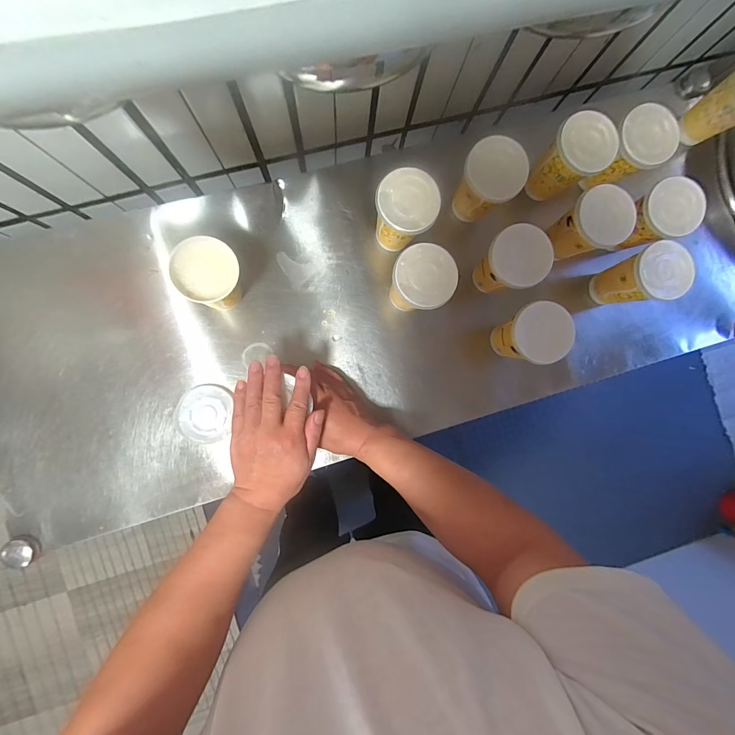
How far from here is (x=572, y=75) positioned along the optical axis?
543 millimetres

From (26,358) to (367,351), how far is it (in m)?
0.472

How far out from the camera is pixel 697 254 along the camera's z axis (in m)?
0.583

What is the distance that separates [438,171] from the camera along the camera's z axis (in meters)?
0.632

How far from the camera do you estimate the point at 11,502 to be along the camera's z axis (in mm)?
465

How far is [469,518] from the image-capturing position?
36.3 centimetres

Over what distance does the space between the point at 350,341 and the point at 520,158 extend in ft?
1.051

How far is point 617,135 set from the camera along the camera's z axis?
441mm

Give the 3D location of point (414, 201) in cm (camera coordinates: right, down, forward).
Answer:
(5.7, -20.2, 42.3)

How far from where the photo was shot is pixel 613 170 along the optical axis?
1.582 feet

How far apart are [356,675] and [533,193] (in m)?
0.614

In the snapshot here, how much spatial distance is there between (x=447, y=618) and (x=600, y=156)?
54.3 centimetres

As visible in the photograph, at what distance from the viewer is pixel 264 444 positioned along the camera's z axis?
1.229ft

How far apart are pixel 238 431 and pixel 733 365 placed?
1.755 meters

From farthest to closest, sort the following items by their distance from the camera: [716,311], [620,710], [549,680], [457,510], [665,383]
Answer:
[665,383] > [716,311] > [457,510] > [549,680] > [620,710]

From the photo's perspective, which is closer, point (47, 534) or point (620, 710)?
point (620, 710)

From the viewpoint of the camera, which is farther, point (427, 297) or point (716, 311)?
point (716, 311)

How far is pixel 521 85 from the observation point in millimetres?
531

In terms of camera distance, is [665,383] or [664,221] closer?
[664,221]

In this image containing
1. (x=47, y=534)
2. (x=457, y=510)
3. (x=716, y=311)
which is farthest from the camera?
(x=716, y=311)

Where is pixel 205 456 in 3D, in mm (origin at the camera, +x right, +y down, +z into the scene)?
(-231, 128, 496)

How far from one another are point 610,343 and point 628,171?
0.808 ft

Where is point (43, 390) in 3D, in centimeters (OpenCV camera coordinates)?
(-44.5, 3.2, 47.8)
